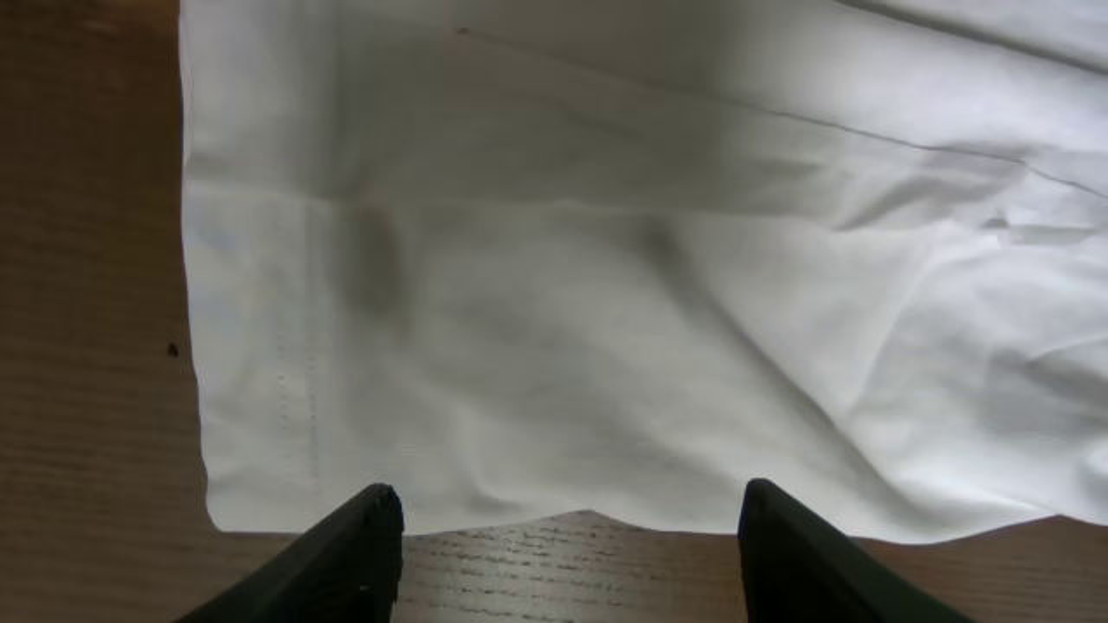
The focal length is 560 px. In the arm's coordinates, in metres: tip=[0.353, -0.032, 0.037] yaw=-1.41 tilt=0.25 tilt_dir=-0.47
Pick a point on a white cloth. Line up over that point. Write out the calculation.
White cloth: pixel (636, 251)
Spot straight below the gripper: (527, 399)
Gap right in the image ≈ 0.026 m
Gap up in the image ≈ 0.037 m
Image right, in the arm's axes = (cos(yaw), sin(yaw)) = (cos(-1.41), sin(-1.41)) = (0.160, -0.987)
Image up, in the arm's axes = (-sin(yaw), cos(yaw)) = (0.987, 0.160)
Move = gap right × image right + gap up × image up = 0.026 × (0.160, -0.987) + 0.037 × (0.987, 0.160) = (0.041, -0.020) m
Goal = tip + move = (0.353, -0.032) + (0.041, -0.020) = (0.394, -0.052) m
Distance to move = √(0.041² + (-0.020)²) = 0.046 m
Already lined up (within 0.02 m)? 0.046 ≥ 0.02, so no
